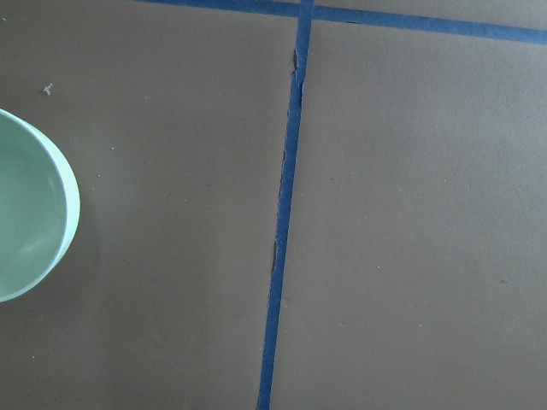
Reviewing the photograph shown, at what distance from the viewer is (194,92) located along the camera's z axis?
0.301 metres

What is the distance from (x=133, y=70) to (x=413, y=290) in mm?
279

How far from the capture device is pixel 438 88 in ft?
0.990

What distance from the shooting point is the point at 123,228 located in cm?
31.4

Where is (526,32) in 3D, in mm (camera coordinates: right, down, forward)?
(191, -130, 297)

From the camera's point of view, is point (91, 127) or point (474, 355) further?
point (474, 355)

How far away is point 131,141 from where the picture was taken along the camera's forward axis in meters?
0.306

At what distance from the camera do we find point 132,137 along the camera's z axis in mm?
306

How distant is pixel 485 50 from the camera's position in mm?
298

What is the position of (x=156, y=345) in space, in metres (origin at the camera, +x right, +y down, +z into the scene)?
(-0.097, 0.117, 0.325)

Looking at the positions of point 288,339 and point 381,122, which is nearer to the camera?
point 381,122

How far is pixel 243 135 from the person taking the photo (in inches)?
12.03

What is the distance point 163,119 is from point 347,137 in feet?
0.467

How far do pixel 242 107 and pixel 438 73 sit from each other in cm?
15.2

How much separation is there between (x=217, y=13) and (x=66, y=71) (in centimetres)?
12.3

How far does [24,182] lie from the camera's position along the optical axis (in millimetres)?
300

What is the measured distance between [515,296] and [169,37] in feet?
1.122

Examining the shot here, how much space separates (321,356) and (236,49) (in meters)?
0.254

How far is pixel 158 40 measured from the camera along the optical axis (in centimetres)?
29.6

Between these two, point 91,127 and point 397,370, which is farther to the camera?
point 397,370

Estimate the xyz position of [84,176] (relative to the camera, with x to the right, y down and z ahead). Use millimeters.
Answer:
(-149, -21, 310)
